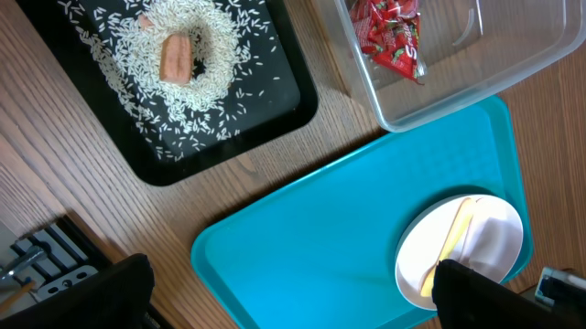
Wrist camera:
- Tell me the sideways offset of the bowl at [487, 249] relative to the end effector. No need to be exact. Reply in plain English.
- Relative to the jaws, the side-to-side position of the bowl at [487, 249] is 28 centimetres to the right.
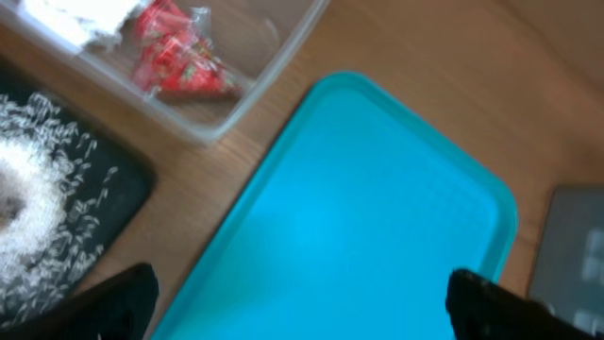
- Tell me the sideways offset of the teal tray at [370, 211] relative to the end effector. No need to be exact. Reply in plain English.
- Relative to the jaws, the side-to-side position of the teal tray at [370, 211] is 7 centimetres to the right.
